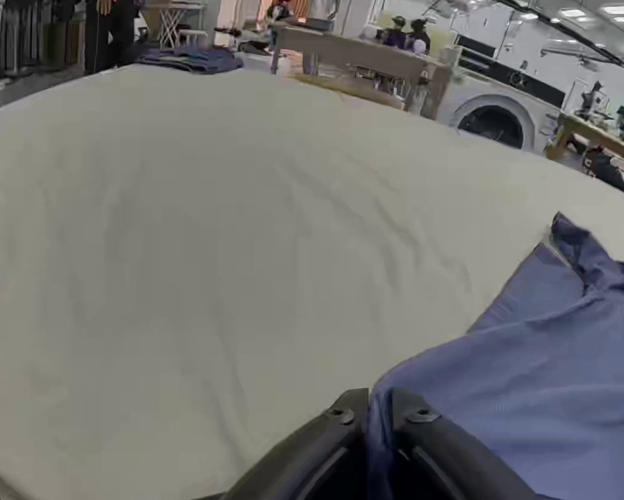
(1) From the camera's viewpoint, is point x=192, y=262 closer in than point x=455, y=397?
Solution: No.
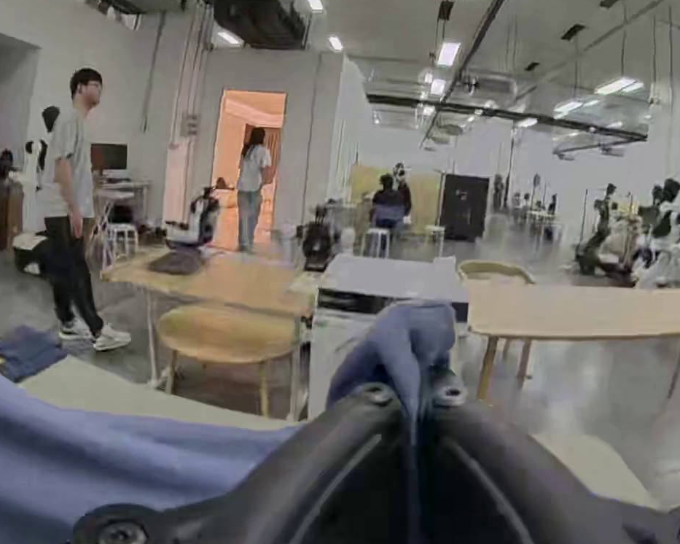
(2) From the camera's viewpoint, is point x=663, y=308 closer in than point x=636, y=4?
Solution: Yes.
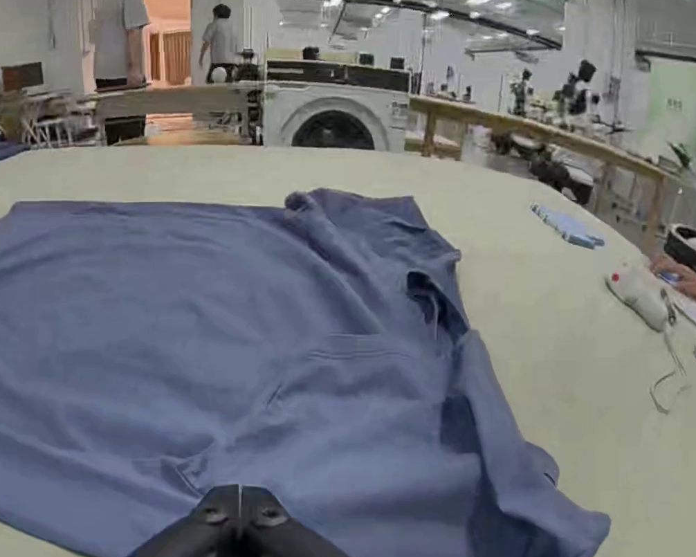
(3) From the camera's viewpoint, is point x=176, y=515 closer in than point x=342, y=294?
Solution: Yes.
